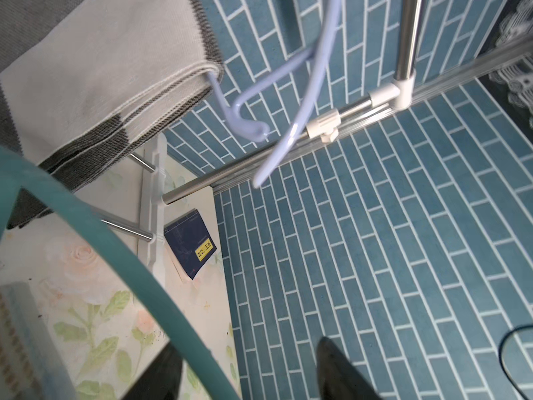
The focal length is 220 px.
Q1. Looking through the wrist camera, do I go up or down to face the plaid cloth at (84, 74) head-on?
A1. up

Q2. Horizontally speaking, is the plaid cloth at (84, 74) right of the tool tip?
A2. no

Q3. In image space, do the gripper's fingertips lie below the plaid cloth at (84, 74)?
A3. yes

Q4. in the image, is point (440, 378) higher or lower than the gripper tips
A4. lower

